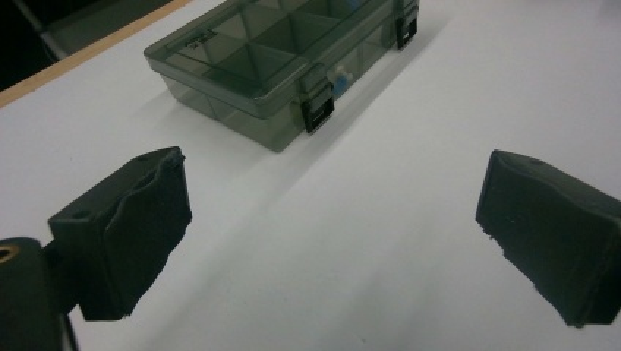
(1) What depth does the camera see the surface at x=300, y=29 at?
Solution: 25.3 centimeters.
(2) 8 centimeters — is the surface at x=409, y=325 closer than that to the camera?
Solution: No.
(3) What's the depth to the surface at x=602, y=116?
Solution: 19.0 centimeters.
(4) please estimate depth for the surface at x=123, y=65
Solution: 33.7 centimeters.
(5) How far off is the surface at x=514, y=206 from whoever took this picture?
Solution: 8.1 centimeters.
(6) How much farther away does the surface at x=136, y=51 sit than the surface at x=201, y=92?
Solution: 13.5 centimeters.
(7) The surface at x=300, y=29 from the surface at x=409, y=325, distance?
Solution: 22.2 centimeters.
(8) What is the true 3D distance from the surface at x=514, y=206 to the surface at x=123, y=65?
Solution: 38.1 centimeters.
